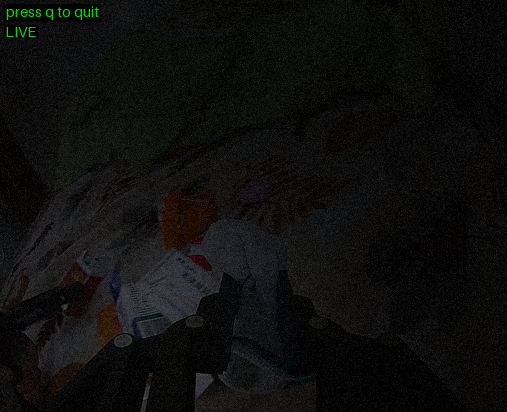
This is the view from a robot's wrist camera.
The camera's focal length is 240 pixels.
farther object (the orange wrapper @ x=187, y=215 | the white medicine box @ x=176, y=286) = the orange wrapper
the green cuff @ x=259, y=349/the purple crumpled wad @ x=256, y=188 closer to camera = the green cuff
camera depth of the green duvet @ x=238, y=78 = 435 mm
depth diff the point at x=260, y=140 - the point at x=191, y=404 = 357 mm
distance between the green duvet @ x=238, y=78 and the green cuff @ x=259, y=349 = 472 mm
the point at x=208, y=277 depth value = 181 mm
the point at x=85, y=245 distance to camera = 320 mm
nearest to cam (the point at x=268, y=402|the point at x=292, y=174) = the point at x=268, y=402
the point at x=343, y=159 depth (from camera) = 297 mm
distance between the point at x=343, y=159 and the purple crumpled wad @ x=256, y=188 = 124 mm
